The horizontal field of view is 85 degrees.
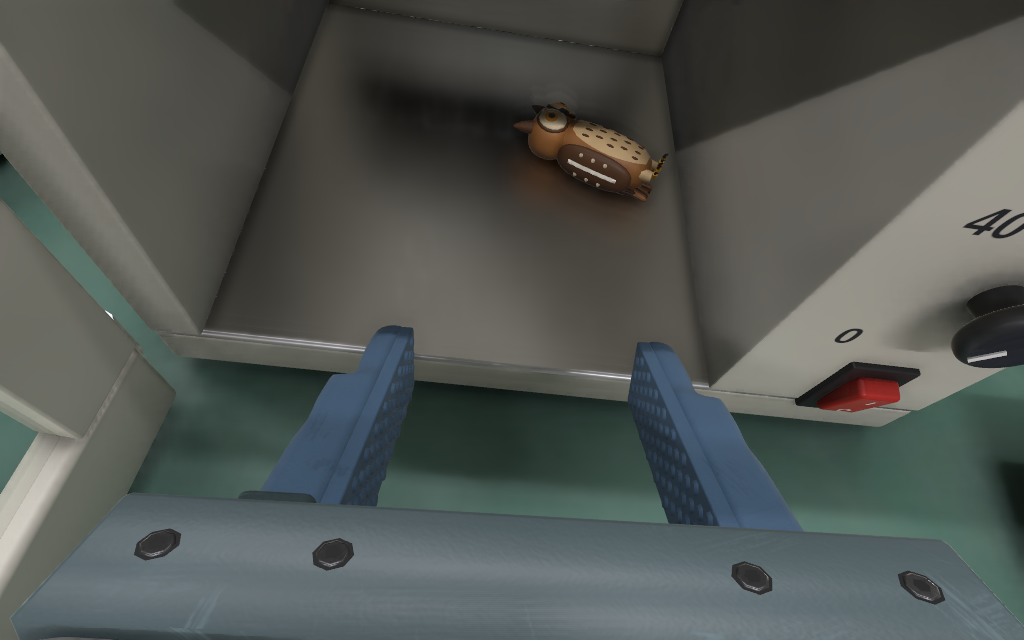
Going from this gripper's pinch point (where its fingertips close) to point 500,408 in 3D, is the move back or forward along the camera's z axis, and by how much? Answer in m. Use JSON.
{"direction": "forward", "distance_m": 0.074}

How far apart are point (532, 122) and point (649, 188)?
6.4 centimetres

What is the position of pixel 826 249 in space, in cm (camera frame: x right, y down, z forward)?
(8.9, -2.0, 15.9)

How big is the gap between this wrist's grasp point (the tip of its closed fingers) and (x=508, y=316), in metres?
0.06

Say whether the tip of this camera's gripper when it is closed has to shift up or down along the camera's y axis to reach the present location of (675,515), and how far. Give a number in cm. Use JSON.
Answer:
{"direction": "down", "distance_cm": 2.7}

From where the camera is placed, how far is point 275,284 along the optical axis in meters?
0.22

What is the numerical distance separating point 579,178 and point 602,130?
0.02m

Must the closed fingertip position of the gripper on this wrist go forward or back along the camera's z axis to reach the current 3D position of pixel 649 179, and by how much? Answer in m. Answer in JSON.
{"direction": "forward", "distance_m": 0.092}

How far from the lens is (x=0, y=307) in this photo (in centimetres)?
12.5

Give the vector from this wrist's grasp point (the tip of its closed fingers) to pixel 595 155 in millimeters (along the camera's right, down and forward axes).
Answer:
(34, -87, 90)

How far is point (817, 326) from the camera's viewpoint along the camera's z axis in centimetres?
17.8

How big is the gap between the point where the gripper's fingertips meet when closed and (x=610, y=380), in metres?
0.07

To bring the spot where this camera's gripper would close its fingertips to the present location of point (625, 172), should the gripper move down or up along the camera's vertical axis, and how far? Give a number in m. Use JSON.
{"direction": "up", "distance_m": 0.079}

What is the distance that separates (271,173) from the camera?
246mm

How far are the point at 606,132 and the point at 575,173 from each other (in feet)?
0.07

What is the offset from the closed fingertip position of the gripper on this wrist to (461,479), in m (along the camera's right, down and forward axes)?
(-0.023, 0.050, 0.057)

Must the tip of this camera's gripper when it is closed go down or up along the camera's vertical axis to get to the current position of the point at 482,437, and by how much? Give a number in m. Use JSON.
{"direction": "down", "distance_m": 0.035}

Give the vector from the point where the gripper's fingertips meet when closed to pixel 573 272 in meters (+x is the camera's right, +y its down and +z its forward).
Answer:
(0.023, -0.033, 0.078)

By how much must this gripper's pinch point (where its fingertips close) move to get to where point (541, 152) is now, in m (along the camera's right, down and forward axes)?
(0.011, -0.091, 0.100)

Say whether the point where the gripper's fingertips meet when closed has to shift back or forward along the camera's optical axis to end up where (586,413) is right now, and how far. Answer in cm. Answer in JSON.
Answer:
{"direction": "forward", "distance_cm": 7.9}
